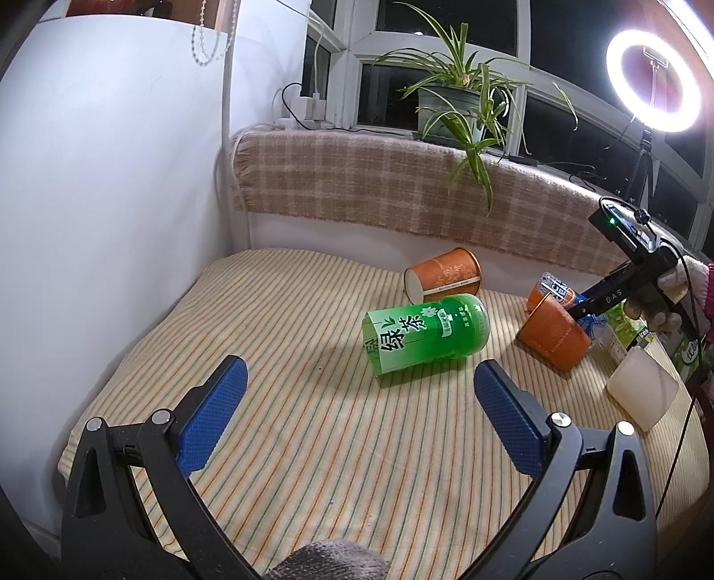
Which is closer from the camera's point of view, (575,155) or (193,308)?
(193,308)

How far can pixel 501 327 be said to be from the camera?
12.83 inches

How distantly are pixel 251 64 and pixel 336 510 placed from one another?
0.62 m

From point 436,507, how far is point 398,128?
4.030 ft

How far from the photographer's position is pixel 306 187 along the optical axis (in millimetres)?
399

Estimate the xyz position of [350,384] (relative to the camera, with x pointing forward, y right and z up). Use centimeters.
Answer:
(23.9, -0.7, -9.3)

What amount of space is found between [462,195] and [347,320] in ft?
0.78

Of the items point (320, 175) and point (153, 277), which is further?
point (320, 175)

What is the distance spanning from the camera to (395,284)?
39.0cm

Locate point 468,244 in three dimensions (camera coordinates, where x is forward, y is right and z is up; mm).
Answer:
(395, 170, 59)

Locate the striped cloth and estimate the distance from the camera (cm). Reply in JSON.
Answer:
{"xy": [289, 428], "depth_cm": 19.4}

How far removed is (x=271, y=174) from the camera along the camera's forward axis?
397 millimetres

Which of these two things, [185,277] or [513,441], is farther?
[185,277]

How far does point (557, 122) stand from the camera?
2.644ft

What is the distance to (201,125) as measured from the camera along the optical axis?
1.035ft

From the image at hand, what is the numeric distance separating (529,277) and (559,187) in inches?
6.29

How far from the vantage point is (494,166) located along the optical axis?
327 millimetres

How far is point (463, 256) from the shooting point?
33.5 cm
